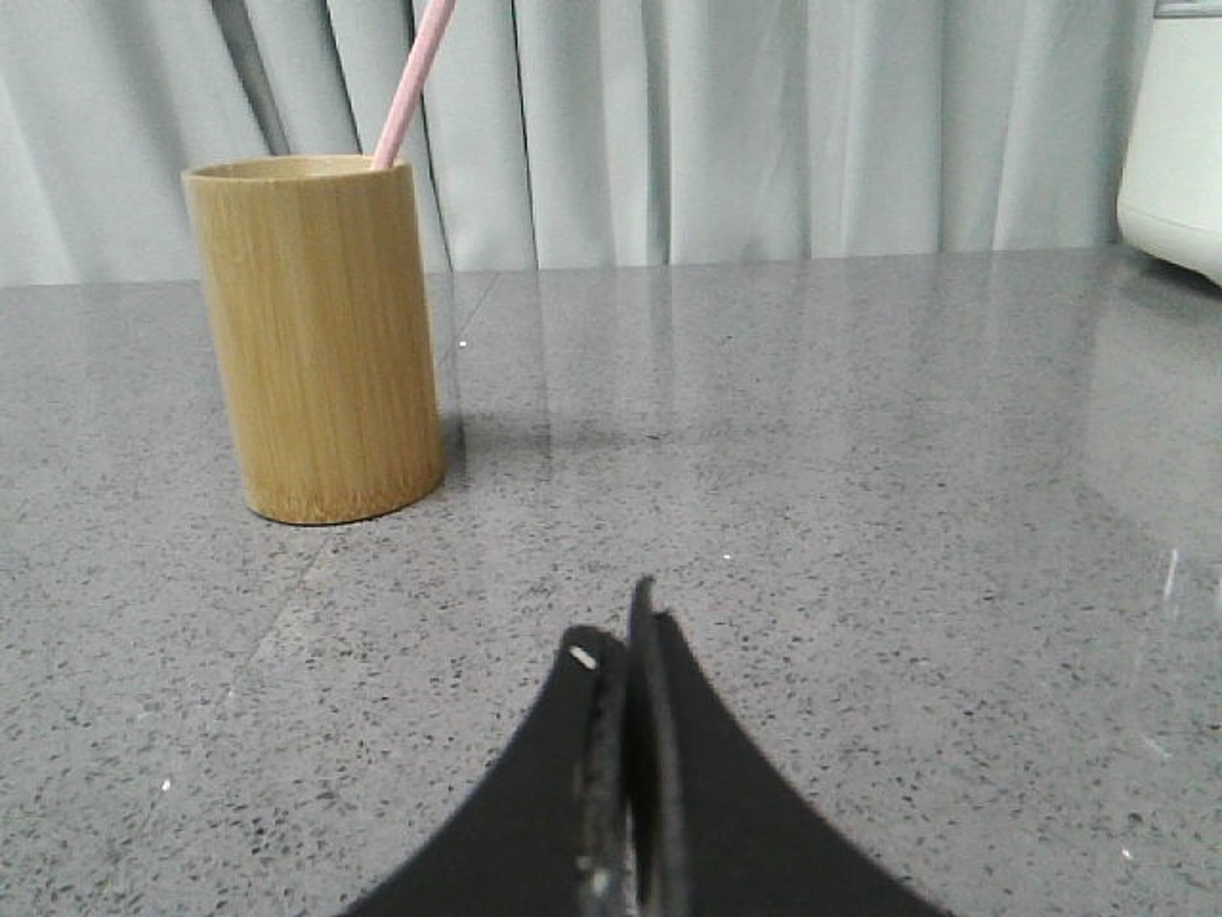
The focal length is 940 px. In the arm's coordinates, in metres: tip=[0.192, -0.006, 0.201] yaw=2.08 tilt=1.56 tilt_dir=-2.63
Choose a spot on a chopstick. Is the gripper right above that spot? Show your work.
Chopstick: pixel (415, 81)
Where the gripper would land: (629, 694)
Gap right in the image ≈ -0.064 m
Gap up in the image ≈ 0.249 m
Image right, in the arm's axes = (cos(yaw), sin(yaw)) = (cos(2.08), sin(2.08)) = (-0.487, 0.873)
Image up, in the arm's axes = (-sin(yaw), cos(yaw)) = (-0.873, -0.487)
Move = gap right × image right + gap up × image up = -0.064 × (-0.487, 0.873) + 0.249 × (-0.873, -0.487) = (-0.186, -0.177) m
Target = tip + move = (0.192, -0.006) + (-0.186, -0.177) = (0.006, -0.183) m
Distance to move = √((-0.186)² + (-0.177)²) = 0.257 m
Lined up (within 0.02 m)? 0.257 ≥ 0.02, so no
